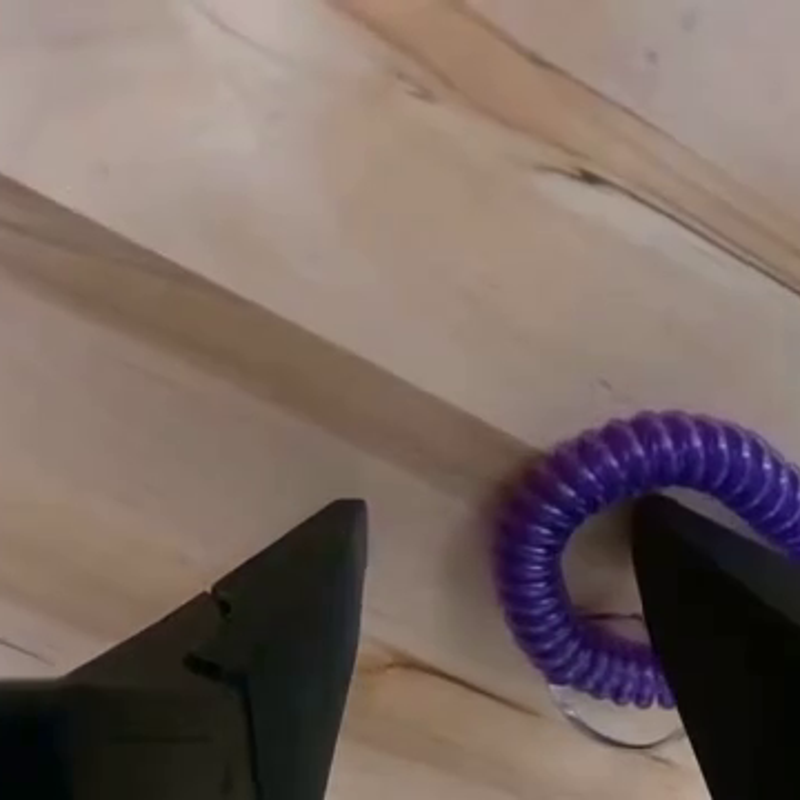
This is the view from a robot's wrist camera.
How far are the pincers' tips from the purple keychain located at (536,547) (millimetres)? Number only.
18
